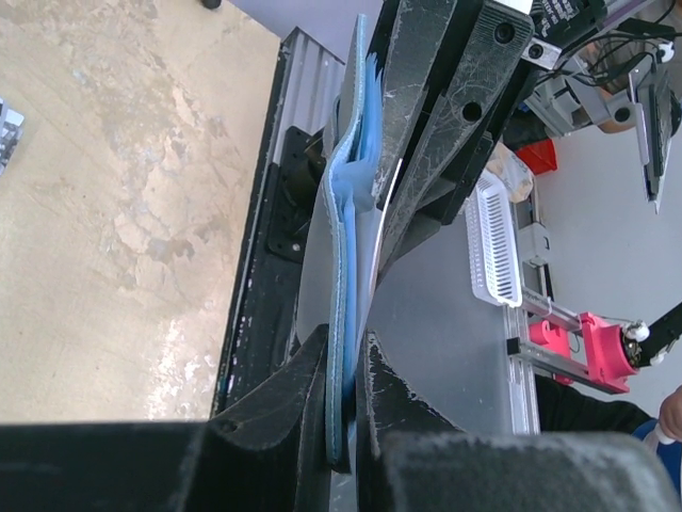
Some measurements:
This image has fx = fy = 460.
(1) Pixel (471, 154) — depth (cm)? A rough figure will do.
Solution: 21 cm
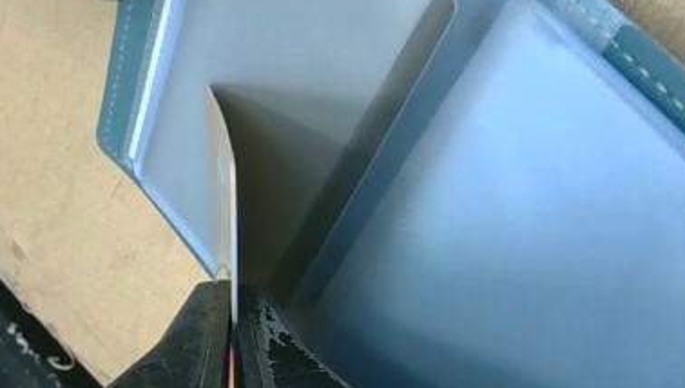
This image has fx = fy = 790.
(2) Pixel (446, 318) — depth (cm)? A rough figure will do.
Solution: 14 cm
